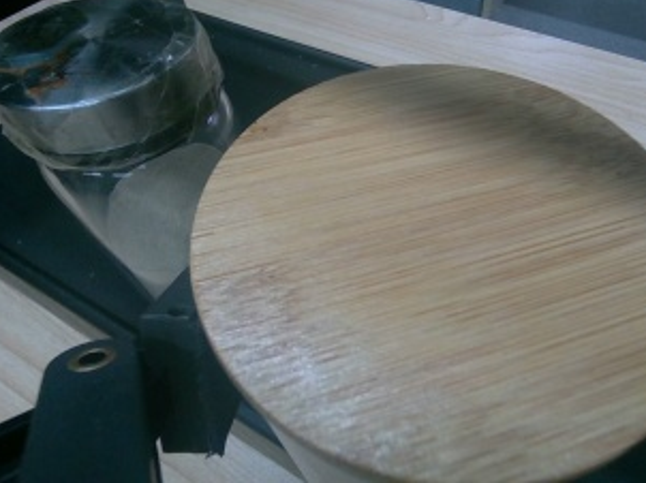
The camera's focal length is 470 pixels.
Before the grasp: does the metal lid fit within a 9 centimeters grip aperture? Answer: yes
